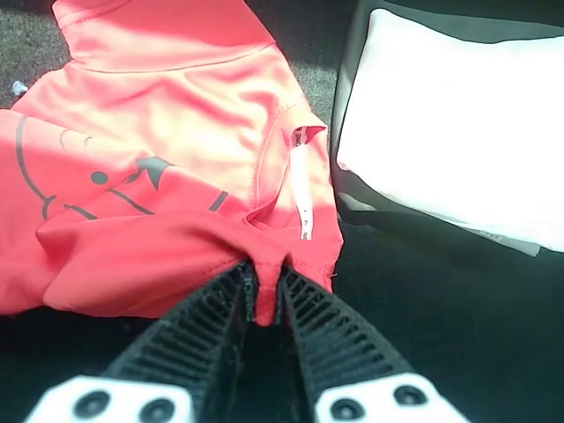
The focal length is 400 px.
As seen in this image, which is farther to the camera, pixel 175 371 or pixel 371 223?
pixel 371 223

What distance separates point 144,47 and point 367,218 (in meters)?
0.187

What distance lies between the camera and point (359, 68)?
275 mm

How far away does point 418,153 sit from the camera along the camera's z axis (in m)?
0.273

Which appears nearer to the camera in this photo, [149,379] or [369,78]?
[149,379]

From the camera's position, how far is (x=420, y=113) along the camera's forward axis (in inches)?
10.97

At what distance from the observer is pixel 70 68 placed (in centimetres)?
23.6

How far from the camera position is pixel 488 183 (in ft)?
0.877

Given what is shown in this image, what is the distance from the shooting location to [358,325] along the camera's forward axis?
10.2cm

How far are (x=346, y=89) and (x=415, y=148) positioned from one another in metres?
0.064

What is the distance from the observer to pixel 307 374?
0.285 ft

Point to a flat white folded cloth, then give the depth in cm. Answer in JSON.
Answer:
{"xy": [458, 132], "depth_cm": 27.9}

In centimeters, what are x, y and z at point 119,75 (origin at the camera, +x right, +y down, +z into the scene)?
(-10.2, -8.1, 23.7)

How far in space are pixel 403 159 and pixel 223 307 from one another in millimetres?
196

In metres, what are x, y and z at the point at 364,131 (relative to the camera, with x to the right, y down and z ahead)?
(0.051, -0.055, 0.273)

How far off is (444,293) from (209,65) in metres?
0.232

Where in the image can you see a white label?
(302,185)

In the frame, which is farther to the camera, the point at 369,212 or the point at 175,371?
the point at 369,212

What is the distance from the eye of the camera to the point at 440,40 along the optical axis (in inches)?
11.03
